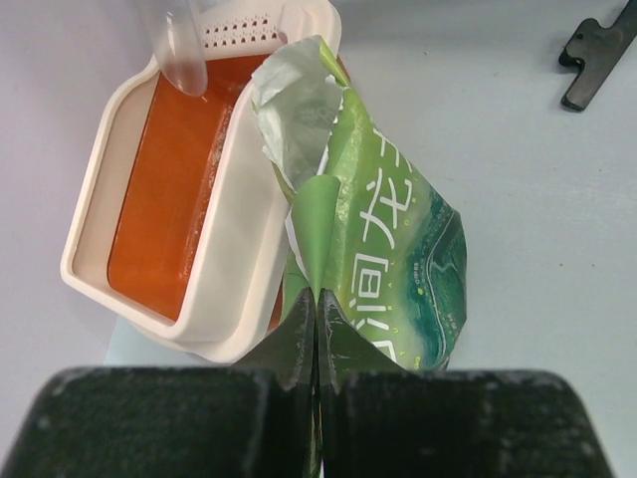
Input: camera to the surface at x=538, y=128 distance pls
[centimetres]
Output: 35.9cm.
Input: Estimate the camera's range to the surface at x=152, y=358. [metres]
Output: 0.595m.
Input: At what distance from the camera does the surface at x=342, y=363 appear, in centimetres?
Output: 7.9cm.
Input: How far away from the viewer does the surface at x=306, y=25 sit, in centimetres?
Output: 36.7cm.
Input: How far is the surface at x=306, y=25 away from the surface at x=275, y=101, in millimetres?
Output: 220mm.
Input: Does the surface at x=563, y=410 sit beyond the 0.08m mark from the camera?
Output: No.
